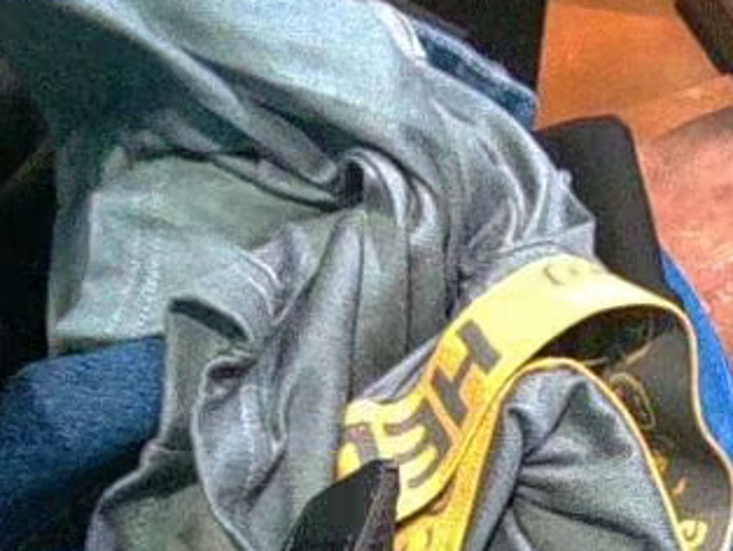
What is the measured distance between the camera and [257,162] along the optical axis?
0.24 metres

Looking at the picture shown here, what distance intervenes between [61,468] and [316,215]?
0.08 meters

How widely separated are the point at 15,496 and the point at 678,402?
14.1 centimetres

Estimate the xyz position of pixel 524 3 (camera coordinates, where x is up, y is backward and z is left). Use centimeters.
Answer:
(12.8, -45.0, -7.6)

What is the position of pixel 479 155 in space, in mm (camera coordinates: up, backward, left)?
(30, -235, -29)

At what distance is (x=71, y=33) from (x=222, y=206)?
0.05 metres

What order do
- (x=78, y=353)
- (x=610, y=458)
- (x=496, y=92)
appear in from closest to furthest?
(x=610, y=458), (x=78, y=353), (x=496, y=92)

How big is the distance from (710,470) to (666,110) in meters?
0.91

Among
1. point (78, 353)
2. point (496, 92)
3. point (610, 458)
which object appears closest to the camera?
point (610, 458)

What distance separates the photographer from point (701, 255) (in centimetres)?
90.5

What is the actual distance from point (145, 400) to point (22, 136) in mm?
114

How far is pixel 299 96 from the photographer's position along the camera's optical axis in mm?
221

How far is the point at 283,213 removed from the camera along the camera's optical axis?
0.769 feet

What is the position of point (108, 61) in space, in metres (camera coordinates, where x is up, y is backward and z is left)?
(0.050, -0.238, 0.060)

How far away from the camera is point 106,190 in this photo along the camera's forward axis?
0.25 meters

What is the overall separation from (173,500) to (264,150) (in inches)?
3.32

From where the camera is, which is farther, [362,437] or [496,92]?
[496,92]

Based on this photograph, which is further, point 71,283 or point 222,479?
point 71,283

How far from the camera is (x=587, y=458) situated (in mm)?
182

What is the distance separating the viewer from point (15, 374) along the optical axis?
0.702 ft

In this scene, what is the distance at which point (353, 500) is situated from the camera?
0.10 meters

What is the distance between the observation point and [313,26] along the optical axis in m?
0.23

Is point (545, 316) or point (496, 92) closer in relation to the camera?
point (545, 316)
